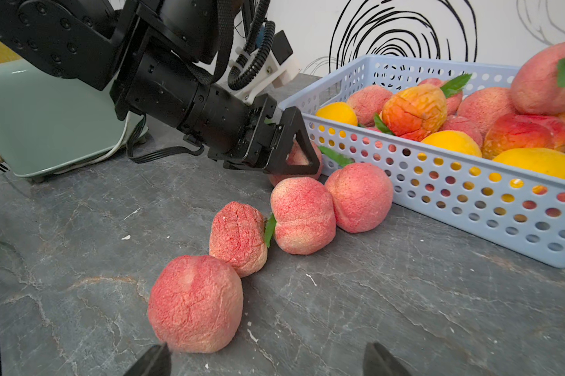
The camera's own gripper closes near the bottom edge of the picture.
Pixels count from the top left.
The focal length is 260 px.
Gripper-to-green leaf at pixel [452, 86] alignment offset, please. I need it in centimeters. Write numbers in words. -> twenty-six centimetres to the right, six centimetres up
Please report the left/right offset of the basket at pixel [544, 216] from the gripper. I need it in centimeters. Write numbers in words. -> twenty-three centimetres to the right
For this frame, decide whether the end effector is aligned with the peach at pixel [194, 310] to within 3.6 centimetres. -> no
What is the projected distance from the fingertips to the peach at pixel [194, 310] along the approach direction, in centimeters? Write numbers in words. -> seven centimetres
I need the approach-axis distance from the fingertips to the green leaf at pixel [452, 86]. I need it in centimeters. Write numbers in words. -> thirty-four centimetres
